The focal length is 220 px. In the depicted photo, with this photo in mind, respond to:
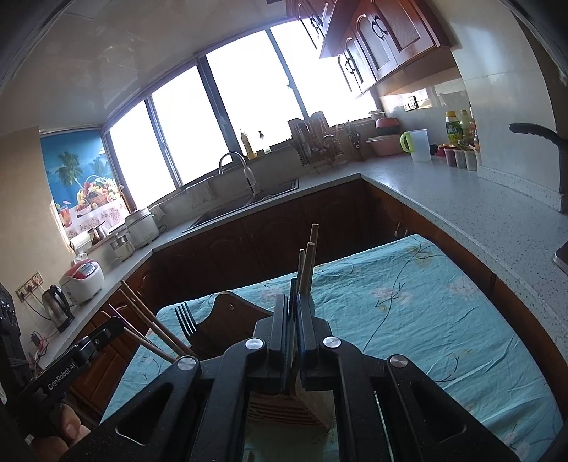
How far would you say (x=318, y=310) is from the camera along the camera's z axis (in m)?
0.39

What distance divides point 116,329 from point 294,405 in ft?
0.58

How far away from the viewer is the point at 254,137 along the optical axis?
155.3cm

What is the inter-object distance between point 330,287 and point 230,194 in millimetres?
1427

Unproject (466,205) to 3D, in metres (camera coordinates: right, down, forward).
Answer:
(0.437, -0.094, 0.398)

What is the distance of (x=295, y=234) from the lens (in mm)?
1226

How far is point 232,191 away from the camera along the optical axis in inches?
65.03

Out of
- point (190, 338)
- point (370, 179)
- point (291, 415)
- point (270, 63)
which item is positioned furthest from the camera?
point (270, 63)

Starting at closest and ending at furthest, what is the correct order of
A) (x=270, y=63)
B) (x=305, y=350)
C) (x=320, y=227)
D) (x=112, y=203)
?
(x=305, y=350)
(x=320, y=227)
(x=270, y=63)
(x=112, y=203)

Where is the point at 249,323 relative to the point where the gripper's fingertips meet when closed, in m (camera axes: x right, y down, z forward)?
(-0.039, 0.039, 0.068)

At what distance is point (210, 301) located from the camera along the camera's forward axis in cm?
53.6

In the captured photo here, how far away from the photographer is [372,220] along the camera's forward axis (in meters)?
1.10

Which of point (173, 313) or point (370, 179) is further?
point (370, 179)

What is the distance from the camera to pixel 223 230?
1.23 meters

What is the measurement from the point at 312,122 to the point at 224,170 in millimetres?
765

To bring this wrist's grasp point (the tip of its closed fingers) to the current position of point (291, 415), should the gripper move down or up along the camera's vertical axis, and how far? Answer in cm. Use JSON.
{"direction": "down", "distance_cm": 13.7}

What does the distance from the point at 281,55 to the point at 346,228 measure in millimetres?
1559

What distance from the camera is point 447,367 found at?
19.0 cm

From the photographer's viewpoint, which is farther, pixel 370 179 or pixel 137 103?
pixel 137 103

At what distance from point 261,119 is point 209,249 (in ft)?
3.73

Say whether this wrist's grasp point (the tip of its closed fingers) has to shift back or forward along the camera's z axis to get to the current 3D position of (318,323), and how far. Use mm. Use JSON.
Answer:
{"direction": "back", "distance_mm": 37}

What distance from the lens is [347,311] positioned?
359mm

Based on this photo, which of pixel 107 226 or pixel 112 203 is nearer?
pixel 107 226

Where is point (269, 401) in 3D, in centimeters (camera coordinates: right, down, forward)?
(-1.7, 13.9, 15.7)

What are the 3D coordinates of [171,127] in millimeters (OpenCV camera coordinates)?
(-1105, -1101, 1631)

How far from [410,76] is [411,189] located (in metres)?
0.75

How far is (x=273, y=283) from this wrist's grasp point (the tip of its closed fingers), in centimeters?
39.5
